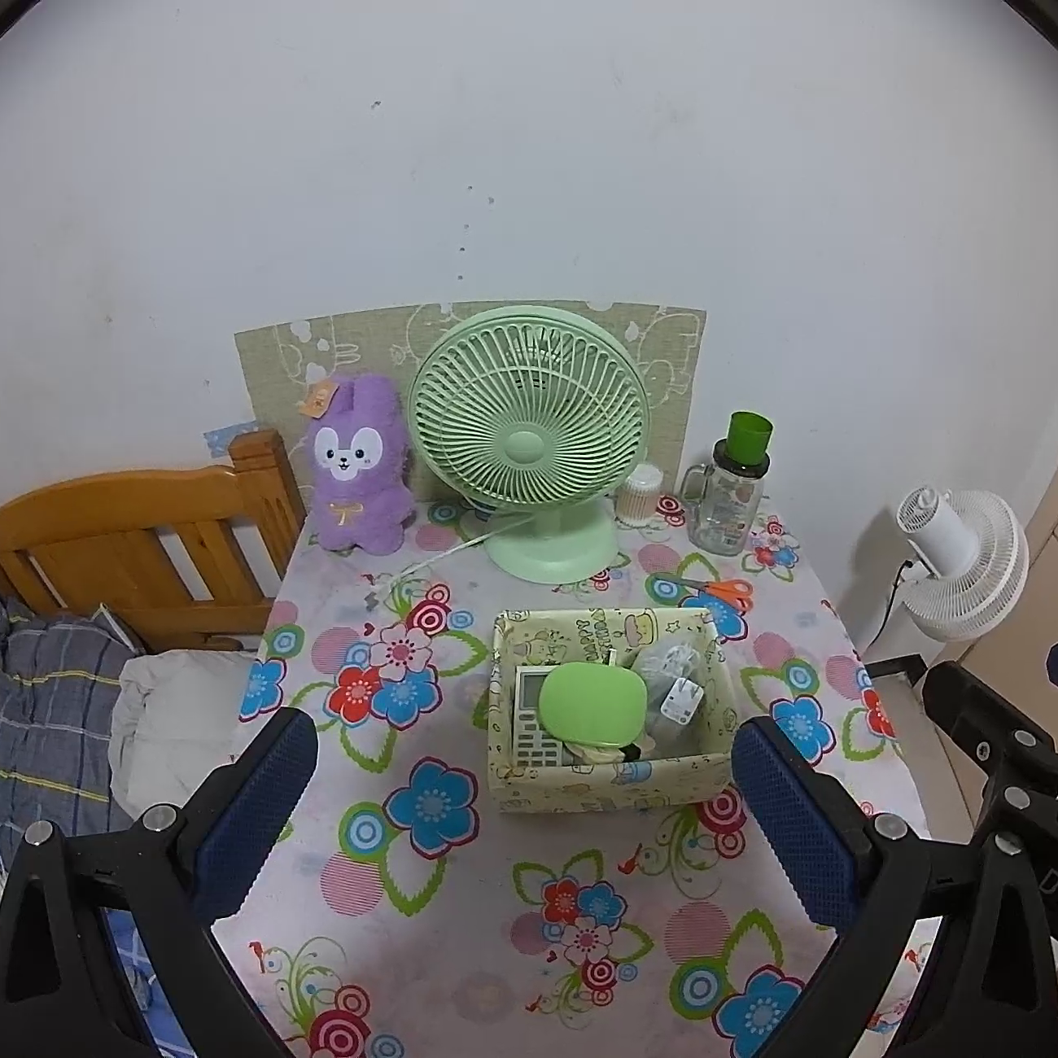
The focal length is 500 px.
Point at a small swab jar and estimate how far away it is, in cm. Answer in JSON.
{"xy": [636, 496], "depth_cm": 64.0}
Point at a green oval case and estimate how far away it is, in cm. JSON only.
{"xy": [593, 705], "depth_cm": 41.0}
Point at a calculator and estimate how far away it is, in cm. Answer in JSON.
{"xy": [536, 725], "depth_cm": 43.0}
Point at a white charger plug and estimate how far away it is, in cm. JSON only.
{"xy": [683, 701], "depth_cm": 40.9}
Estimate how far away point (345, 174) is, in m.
0.397
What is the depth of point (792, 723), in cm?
45.0
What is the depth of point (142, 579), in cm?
73.8
